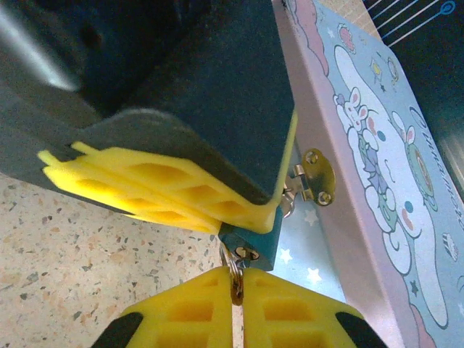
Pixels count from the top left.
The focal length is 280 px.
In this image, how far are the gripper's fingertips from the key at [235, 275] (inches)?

0.3 inches

